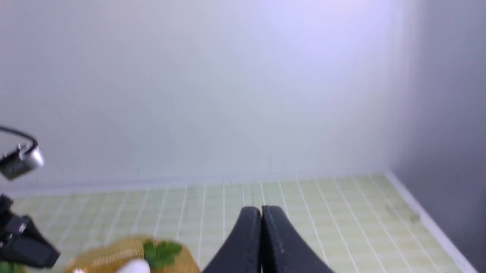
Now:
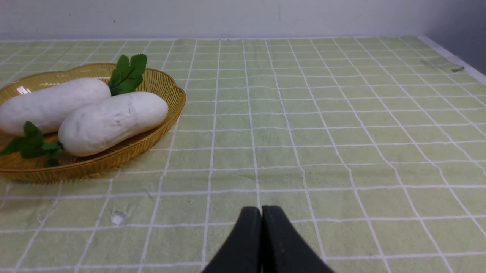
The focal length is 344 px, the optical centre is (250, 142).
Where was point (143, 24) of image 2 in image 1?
[161, 176]
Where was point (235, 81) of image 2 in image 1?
hidden
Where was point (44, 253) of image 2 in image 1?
out of view
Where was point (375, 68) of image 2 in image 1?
[349, 217]
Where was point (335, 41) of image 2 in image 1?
[317, 183]
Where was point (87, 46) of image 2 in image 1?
[116, 198]
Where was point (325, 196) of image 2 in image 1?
out of view
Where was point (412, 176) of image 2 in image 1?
out of view
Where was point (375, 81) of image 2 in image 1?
[348, 234]
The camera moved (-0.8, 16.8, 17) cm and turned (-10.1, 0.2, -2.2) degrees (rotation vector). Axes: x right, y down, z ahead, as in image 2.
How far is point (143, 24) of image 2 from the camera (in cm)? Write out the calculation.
Match in image 1: (161, 176)
Lens distortion: small
Without the rotation = (161, 176) rotated by (10.1, -0.2, 2.2) degrees = (160, 112)
Disparity in y = 112 − 24 = 88 px
Pixels from centre = 112 − 142 = -30 px
Depth = (focal length × move down − pixels from centre × move ahead) ÷ disparity = (344 × 16.8 − (-30) × 17) ÷ 88 = (5779.2 − (-510)) ÷ 88 = 6289.2 ÷ 88 = 71.5 cm
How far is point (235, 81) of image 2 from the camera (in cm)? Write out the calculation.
Match in image 1: hidden, so can't triangulate
Depth by eye ≈ 55.9 cm
